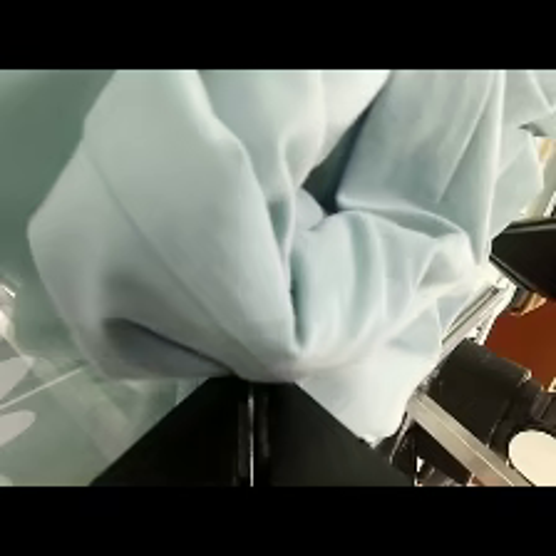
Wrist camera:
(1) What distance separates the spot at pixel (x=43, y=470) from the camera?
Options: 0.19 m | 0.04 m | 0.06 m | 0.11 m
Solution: 0.19 m
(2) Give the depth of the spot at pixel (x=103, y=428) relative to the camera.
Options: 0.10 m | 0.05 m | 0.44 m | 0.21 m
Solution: 0.21 m
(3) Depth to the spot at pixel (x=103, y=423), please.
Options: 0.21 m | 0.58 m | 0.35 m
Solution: 0.21 m
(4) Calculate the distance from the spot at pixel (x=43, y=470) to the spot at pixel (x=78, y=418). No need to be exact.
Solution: 0.02 m
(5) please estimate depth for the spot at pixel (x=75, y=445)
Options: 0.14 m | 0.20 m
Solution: 0.20 m
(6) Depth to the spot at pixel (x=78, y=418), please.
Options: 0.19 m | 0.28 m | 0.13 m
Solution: 0.19 m
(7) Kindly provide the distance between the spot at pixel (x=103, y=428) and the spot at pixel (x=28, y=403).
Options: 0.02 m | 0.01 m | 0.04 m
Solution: 0.04 m
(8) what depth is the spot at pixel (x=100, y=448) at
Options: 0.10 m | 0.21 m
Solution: 0.21 m
